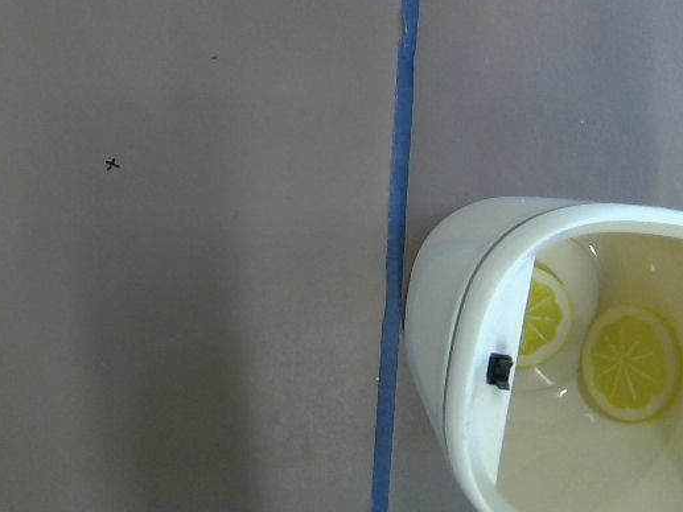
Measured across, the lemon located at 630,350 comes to 54 mm.
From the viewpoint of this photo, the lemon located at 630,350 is 327 mm away.
